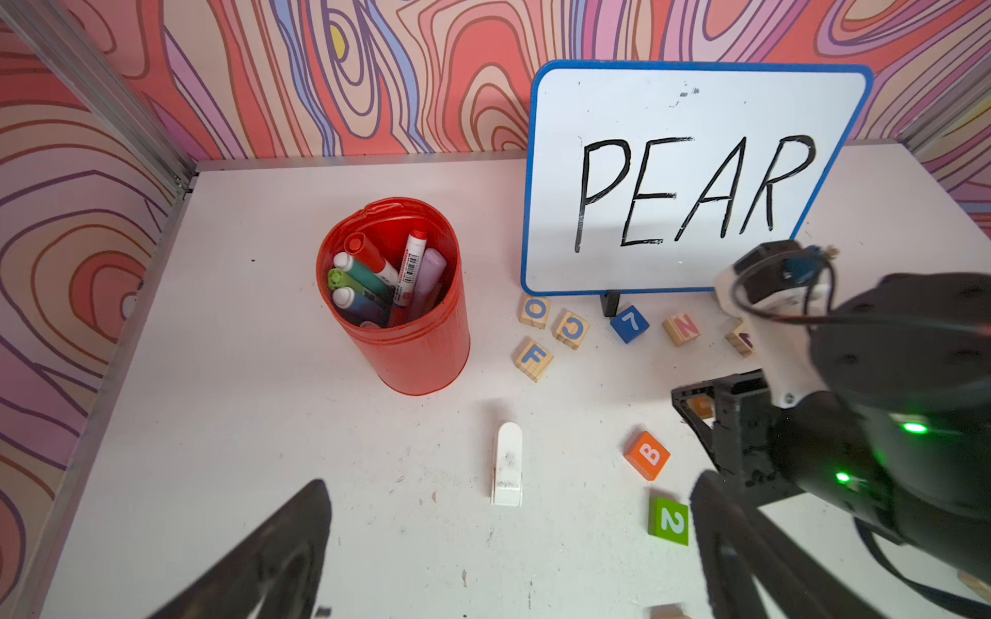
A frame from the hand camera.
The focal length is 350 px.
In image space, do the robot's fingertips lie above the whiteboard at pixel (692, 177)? no
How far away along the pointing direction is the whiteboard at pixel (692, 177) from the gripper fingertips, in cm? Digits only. 29.0
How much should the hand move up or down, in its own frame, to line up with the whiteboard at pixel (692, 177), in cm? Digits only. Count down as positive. -3.9
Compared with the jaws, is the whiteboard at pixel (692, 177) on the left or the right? right
